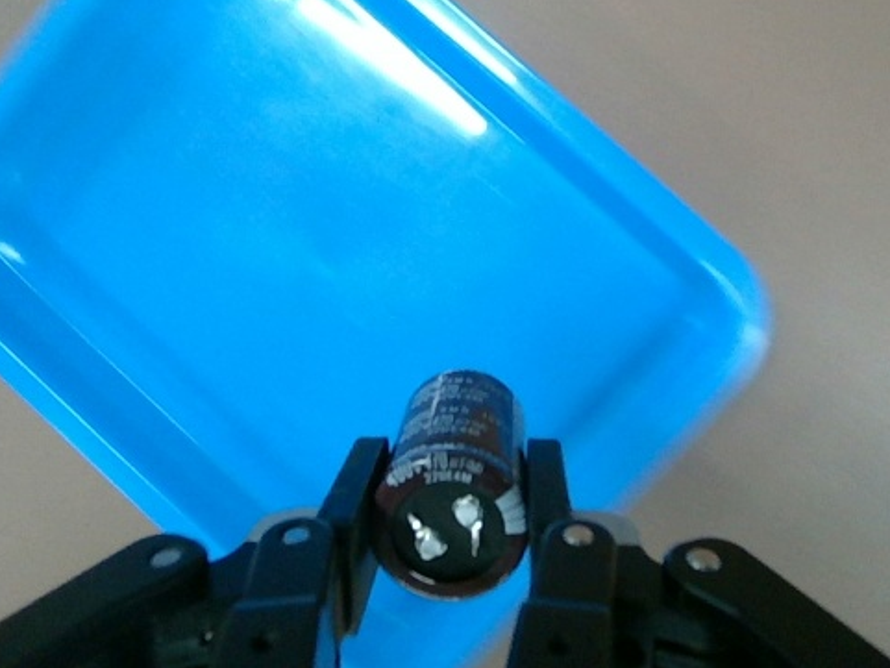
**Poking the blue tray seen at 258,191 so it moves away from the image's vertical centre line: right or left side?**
Right.

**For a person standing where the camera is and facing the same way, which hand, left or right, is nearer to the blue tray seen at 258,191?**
Left.

